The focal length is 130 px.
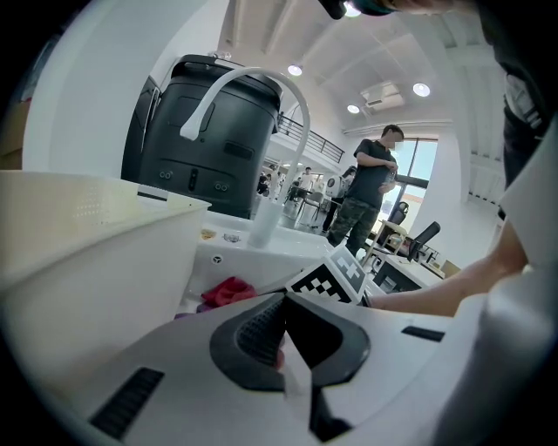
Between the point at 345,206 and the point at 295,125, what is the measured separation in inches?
203.97

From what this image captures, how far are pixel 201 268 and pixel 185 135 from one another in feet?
0.817

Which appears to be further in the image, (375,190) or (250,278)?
(375,190)

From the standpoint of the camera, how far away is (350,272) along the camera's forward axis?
0.137 meters

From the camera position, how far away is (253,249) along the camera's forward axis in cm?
28.4

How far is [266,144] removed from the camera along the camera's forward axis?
21.40 inches

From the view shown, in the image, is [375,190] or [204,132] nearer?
[204,132]

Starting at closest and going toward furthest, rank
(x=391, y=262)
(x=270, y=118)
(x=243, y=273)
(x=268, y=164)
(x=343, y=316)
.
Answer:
1. (x=343, y=316)
2. (x=243, y=273)
3. (x=270, y=118)
4. (x=391, y=262)
5. (x=268, y=164)

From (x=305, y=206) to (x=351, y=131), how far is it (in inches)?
176.15

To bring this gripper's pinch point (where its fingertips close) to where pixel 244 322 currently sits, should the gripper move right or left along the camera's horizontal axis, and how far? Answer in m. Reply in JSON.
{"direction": "left", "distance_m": 0.027}

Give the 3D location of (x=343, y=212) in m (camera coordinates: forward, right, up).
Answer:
(1.076, 0.538, 0.122)

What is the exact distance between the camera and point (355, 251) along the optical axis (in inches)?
44.82

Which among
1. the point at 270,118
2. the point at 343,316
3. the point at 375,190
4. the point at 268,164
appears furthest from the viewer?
the point at 268,164

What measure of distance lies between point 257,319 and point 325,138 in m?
6.428

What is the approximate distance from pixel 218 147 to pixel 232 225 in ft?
1.096

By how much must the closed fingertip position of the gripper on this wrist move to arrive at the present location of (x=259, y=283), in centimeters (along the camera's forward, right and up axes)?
(19.7, -6.1, -8.9)

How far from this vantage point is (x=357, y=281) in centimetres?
13.2

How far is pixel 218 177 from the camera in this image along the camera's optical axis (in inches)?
18.77

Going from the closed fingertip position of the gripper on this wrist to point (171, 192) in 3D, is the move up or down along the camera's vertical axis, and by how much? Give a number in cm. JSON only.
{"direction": "up", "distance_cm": 11.7}

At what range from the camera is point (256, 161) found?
0.531m

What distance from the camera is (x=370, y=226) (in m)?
1.020

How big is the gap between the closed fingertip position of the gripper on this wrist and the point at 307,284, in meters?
0.037

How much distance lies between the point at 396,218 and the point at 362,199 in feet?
4.460

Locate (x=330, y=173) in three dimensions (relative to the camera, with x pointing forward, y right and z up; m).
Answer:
(5.725, 2.299, 2.463)

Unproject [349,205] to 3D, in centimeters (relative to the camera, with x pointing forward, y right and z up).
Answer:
(102.9, 57.4, 17.7)

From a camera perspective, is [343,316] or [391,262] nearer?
[343,316]

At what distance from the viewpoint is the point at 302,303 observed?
0.269ft
